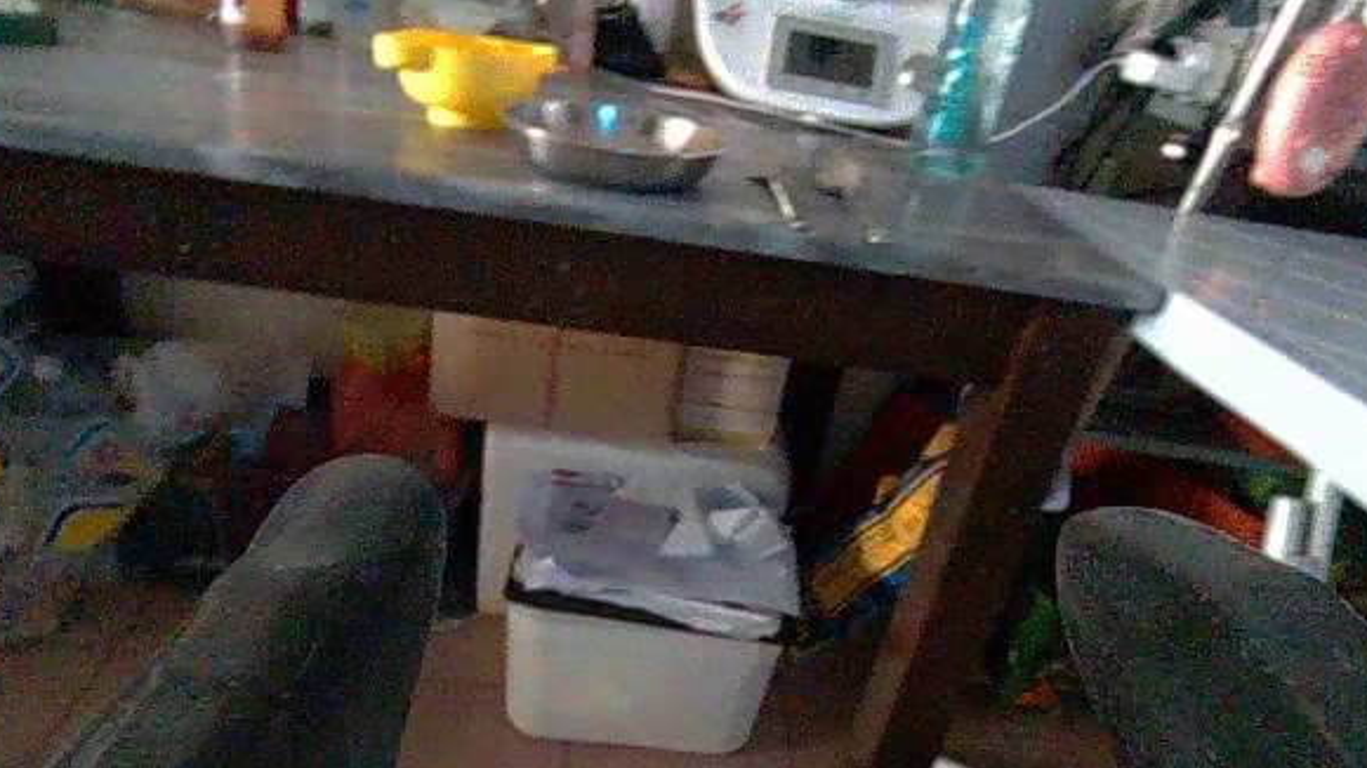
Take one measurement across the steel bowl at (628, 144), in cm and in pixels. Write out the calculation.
Actual span ≈ 13.1 cm
Endpoints: (510, 127), (718, 157)
Apparent span = √((718 − 510)² + (157 − 127)²) = 210 px
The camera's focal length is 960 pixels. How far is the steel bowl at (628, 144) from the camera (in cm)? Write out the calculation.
Distance from the camera = focal length × actual span ÷ apparent span = 960 × 13.1 ÷ 210 = 59.9 cm
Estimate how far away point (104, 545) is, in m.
1.184
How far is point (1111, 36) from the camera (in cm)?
107.9
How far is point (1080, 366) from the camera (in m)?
0.665
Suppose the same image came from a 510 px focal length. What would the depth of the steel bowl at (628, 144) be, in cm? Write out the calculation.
Distance from the camera = focal length × actual span ÷ apparent span = 510 × 13.1 ÷ 210 = 31.8 cm
